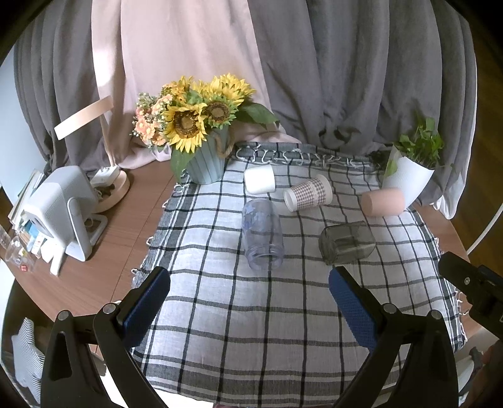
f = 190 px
For someone standing in front of the camera and facing it, is the white plant pot @ <404, 174> to their left or right?
Answer:
left
If the robot was trying to centre the white plant pot @ <404, 174>, did its aim overshoot to the right?
Answer:
no
